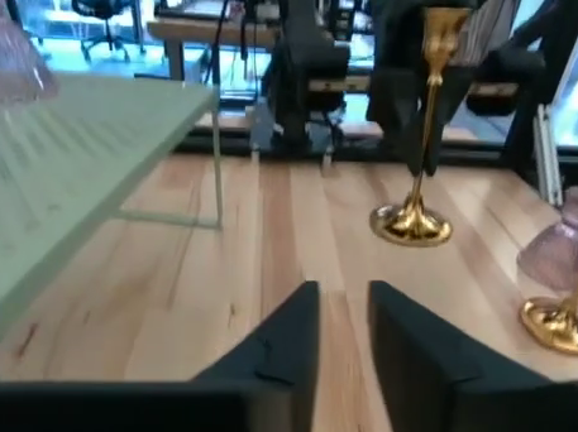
<question>I need to line up with the gold stem located at (572, 302). How far sideways?</question>
<answer>0.221 meters right</answer>
<question>Q: Based on the wrist camera image, which vertical direction must the end effector shift to point directly at the gold stem located at (572, 302)?</question>
<answer>down</answer>
<question>Along the approach vector, what's the offset from the TCP to the gold stem located at (572, 302)?</question>
<answer>around 0.219 meters</answer>
